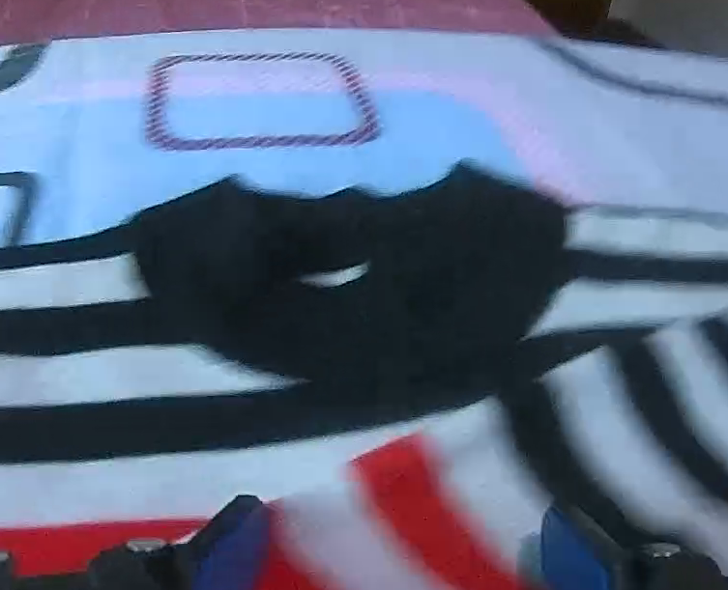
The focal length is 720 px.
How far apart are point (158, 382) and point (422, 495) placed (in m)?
0.08

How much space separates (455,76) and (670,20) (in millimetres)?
3116

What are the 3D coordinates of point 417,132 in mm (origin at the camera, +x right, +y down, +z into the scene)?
(24, -74, 322)

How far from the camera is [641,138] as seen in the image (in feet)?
1.16

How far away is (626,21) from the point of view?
10.750 ft

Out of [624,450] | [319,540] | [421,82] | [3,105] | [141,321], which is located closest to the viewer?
[319,540]

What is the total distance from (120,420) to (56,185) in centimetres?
13.0

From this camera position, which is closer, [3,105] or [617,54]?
[3,105]

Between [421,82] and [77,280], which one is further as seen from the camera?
[421,82]

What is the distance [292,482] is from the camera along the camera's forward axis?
16.6 cm

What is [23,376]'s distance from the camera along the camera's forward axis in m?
0.18

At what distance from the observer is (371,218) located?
251 mm

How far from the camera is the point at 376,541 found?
5.93 inches

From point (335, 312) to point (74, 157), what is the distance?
0.477 feet

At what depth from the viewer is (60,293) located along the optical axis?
0.682 feet

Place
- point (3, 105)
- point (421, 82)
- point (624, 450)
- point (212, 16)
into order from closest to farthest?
point (624, 450), point (3, 105), point (421, 82), point (212, 16)

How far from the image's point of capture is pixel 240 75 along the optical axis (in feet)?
1.17

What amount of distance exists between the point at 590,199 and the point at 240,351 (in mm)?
169

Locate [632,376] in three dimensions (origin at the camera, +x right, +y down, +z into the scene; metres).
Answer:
(0.076, 0.022, 0.192)

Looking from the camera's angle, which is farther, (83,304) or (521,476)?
(83,304)

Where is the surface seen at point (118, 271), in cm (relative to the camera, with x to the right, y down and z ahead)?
(-7.8, -0.8, 21.8)

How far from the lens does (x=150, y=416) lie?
17.6 cm

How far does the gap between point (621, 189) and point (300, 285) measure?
163 mm
